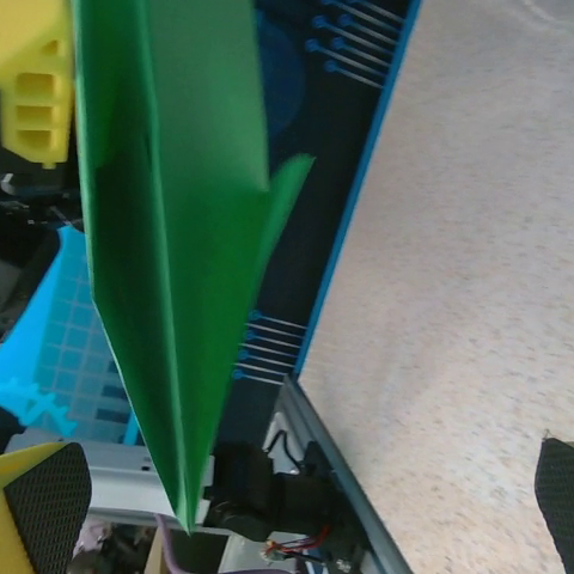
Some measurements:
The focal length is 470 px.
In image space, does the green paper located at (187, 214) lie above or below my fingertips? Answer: above
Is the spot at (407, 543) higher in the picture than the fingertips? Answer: no
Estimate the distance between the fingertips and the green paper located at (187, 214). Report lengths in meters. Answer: 0.063 meters
